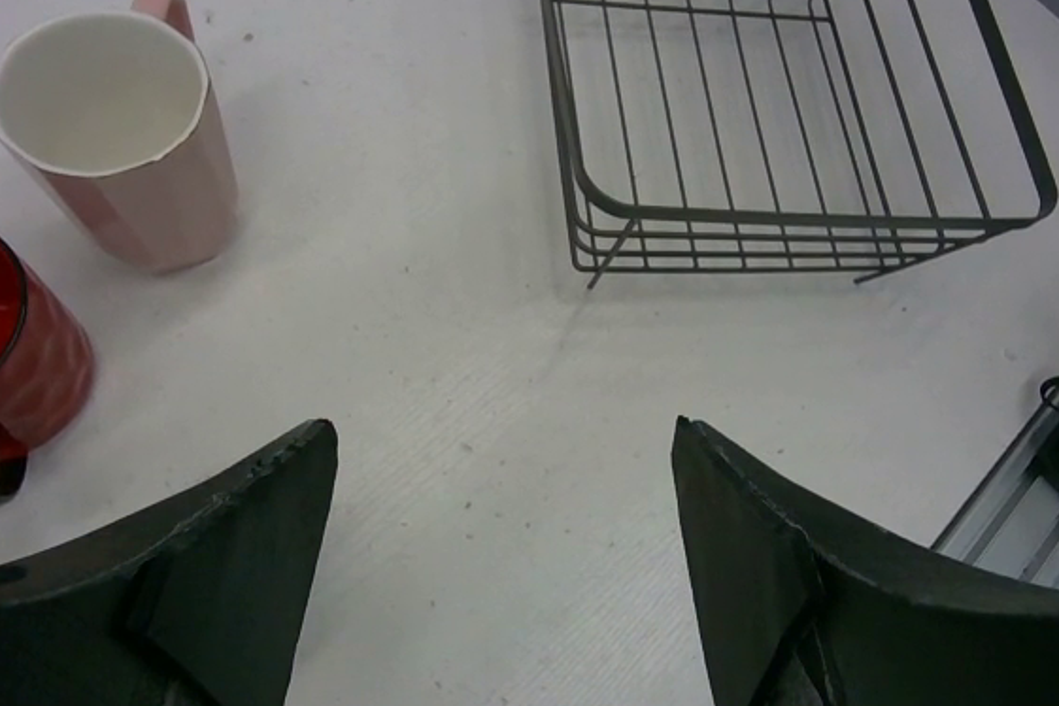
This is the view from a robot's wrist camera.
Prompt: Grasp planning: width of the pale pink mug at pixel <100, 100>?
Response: 2.9 inches.

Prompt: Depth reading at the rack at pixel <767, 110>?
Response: 19.5 inches.

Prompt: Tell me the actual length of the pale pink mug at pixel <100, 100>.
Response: 4.6 inches.

